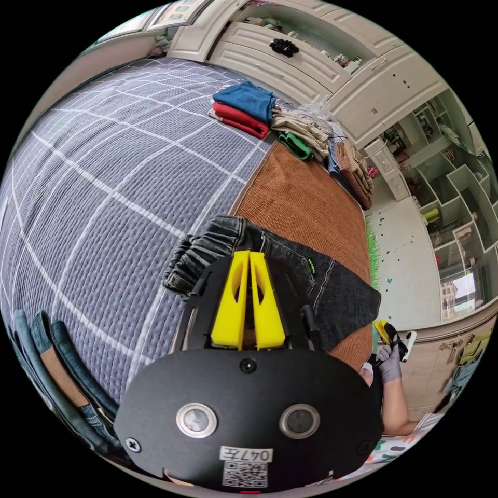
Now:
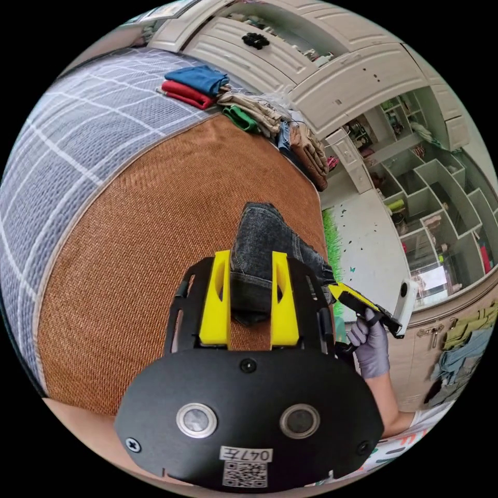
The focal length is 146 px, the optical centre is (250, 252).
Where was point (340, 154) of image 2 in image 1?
[378, 165]
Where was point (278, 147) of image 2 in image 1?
[328, 171]
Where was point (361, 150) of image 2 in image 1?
[396, 154]
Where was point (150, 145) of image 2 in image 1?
[238, 198]
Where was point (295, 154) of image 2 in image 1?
[345, 178]
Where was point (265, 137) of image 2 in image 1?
[317, 161]
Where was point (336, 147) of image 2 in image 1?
[375, 157]
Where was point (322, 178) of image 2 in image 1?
[367, 199]
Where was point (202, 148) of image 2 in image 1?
[278, 193]
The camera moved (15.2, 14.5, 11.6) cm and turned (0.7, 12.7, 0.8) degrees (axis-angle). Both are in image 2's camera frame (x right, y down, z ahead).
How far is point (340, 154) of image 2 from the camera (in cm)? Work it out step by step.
Same point in image 1: (378, 165)
Lens distortion: too large to triangulate
Depth by eye ~ 142.7 cm
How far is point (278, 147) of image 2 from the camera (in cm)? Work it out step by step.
Same point in image 1: (328, 171)
Lens distortion: too large to triangulate
Depth by eye ~ 83.3 cm
